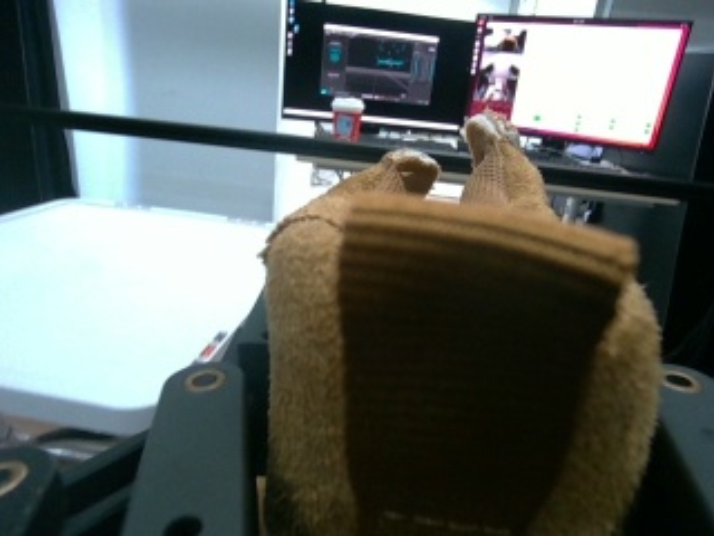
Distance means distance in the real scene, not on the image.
The distance from the point at (695, 311) to the point at (454, 79) is 1.00 m.
Of the point at (552, 447) and the point at (648, 161), the camera is closer to the point at (552, 447).
The distance from the camera to the point at (695, 311) is 1.30 m.
The distance separating the point at (425, 132) and the point at (172, 251) is roughly 1.42 m.
